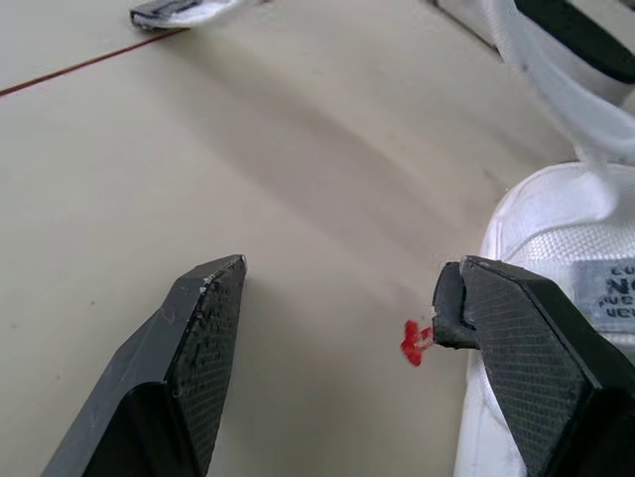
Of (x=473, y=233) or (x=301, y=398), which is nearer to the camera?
(x=301, y=398)

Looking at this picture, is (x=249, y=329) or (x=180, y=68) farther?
(x=180, y=68)

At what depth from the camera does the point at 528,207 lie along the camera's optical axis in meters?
0.131

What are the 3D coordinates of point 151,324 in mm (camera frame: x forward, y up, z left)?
(70, -15, 30)

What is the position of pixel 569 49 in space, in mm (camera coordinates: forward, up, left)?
(225, 111, -145)

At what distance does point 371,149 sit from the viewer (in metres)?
0.154

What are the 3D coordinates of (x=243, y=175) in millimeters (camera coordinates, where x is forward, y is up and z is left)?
(125, 20, 24)

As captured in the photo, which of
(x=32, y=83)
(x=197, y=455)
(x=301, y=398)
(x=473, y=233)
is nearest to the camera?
(x=197, y=455)

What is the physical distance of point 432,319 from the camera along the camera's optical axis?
0.117 meters

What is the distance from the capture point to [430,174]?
0.518 ft

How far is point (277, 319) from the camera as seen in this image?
3.96 inches

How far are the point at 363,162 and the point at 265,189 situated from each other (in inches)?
1.71

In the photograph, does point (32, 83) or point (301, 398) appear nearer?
point (301, 398)

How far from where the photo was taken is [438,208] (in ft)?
0.486

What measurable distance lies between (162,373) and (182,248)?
0.045 m

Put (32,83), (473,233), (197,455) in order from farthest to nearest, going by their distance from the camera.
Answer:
(473,233) > (32,83) > (197,455)

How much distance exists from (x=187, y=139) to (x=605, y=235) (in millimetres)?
123

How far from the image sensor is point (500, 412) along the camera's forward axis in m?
0.091

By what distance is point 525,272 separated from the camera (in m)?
0.082

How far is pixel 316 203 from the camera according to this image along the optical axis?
129 millimetres

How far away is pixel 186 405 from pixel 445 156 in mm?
144

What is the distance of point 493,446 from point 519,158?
0.142 meters
